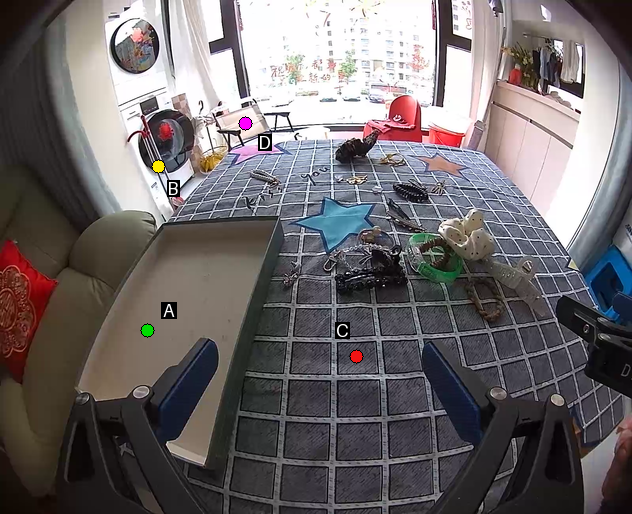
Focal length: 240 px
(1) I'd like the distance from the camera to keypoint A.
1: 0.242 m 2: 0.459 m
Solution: 1
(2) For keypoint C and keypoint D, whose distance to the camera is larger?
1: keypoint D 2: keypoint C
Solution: 1
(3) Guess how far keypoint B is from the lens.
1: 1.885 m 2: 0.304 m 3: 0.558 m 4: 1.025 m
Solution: 4
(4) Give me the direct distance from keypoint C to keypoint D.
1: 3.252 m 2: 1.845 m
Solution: 2
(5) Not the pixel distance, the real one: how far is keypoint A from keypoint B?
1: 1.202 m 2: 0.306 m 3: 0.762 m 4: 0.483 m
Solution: 1
